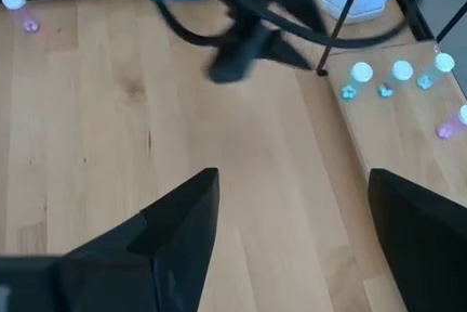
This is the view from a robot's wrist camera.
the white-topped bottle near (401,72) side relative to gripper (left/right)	Right.
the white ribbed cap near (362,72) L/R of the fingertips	Right.
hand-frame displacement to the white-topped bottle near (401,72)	Right 7 inches; down 2 inches; forward 14 inches.
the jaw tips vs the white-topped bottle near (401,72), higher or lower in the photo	Lower.
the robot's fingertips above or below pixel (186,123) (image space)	Below.
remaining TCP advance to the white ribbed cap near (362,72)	14 inches.
